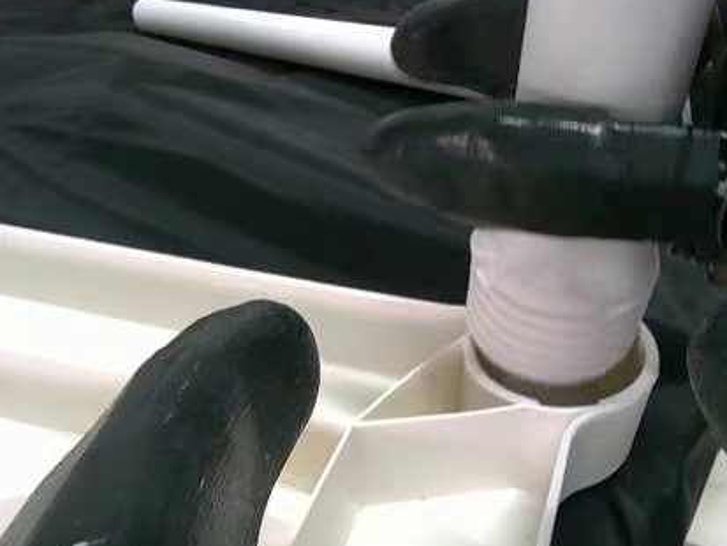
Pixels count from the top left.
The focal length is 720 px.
Question: What is the depth value of the surface at (118, 59)?
[a] 0.428 m
[b] 0.122 m
[c] 0.229 m
Answer: a

Question: Checking: how far is the surface at (53, 342) from the surface at (689, 446)?
[a] 0.819 m
[b] 0.199 m
[c] 0.404 m
Answer: b

Question: What's farther from the viewpoint: the surface at (474, 83) or the surface at (550, 171)?
[a] the surface at (550, 171)
[b] the surface at (474, 83)
Answer: b

Question: Can you measure the surface at (645, 221) to the surface at (550, 171)?
[a] 0.034 m
[b] 0.021 m
Answer: b

Question: Need the farther of the surface at (83, 185) and the surface at (645, 221) from the camera.
[a] the surface at (83, 185)
[b] the surface at (645, 221)
Answer: a

